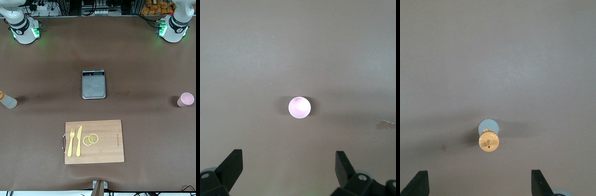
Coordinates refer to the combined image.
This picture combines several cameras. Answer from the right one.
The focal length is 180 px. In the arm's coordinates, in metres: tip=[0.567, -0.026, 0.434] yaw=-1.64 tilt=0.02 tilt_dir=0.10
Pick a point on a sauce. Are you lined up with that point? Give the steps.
Sauce: pixel (488, 138)
Going straight down, the gripper lands at: (488, 114)
Offset right in the image ≈ 0.004 m
Offset up in the image ≈ -0.042 m
Image right, in the arm's axes = (cos(yaw), sin(yaw)) = (cos(-1.64), sin(-1.64)) = (-0.069, -0.998)
Image up, in the arm's axes = (-sin(yaw), cos(yaw)) = (0.998, -0.069)
Move = offset right * image right + offset up * image up = 0.004 * (-0.069, -0.998) + (-0.042) * (0.998, -0.069) = (-0.042, -0.001) m
Target = tip + move = (0.567, -0.026) + (-0.042, -0.001) = (0.525, -0.027) m
Length of the move = sqrt((-0.042)^2 + (-0.001)^2) = 0.042 m
Lined up (within 0.02 m)? 0.042 >= 0.02, so no
